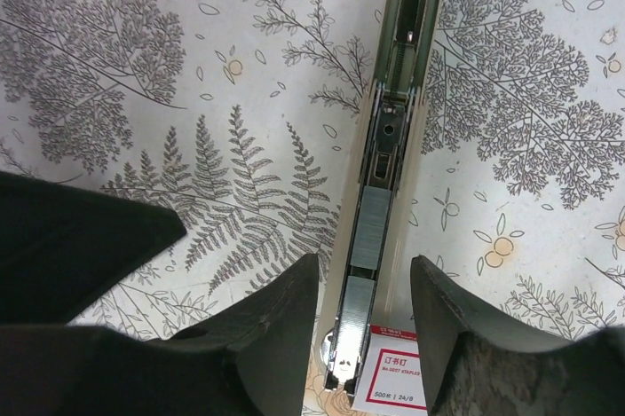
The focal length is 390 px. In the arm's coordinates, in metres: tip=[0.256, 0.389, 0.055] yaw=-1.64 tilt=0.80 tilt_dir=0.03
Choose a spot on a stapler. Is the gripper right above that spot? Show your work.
Stapler: at (384, 161)
Going straight down, the gripper lands at: (368, 257)
Error right in the picture ≈ 0.007 m
Error up in the picture ≈ 0.040 m
Picture right, in the arm's axes = (cos(yaw), sin(yaw)) = (cos(-1.64), sin(-1.64)) = (-0.069, -0.998)
Picture up, in the arm's axes = (-sin(yaw), cos(yaw)) = (0.998, -0.069)
Move = error right · picture right + error up · picture up = 0.007 · (-0.069, -0.998) + 0.040 · (0.998, -0.069) = (0.039, -0.010) m
Goal = tip + move = (0.256, 0.389) + (0.039, -0.010) = (0.295, 0.379) m
Length of the move = √(0.039² + (-0.010)²) = 0.040 m
Lined up (within 0.02 m)? 0.040 ≥ 0.02, so no
